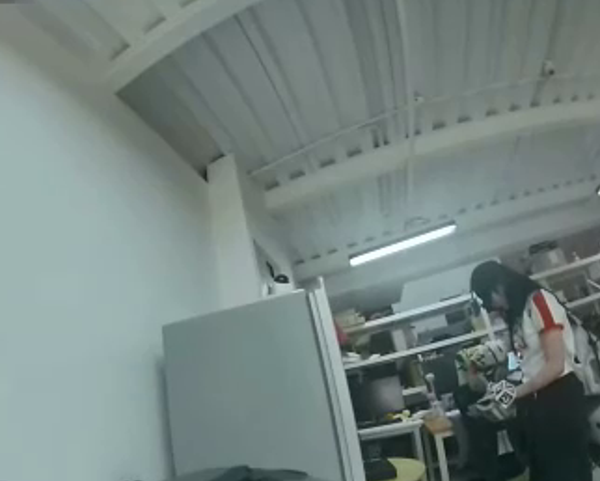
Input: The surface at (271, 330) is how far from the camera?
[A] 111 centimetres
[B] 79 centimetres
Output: B
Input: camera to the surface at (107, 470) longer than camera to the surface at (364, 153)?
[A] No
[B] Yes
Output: A
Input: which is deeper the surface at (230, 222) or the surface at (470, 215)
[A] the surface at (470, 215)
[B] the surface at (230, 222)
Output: A
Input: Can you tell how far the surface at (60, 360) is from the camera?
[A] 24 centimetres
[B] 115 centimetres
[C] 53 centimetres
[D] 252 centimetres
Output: C
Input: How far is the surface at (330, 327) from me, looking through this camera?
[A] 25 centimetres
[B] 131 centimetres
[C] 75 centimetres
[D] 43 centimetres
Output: C
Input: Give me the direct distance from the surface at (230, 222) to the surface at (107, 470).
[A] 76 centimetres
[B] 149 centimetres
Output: B
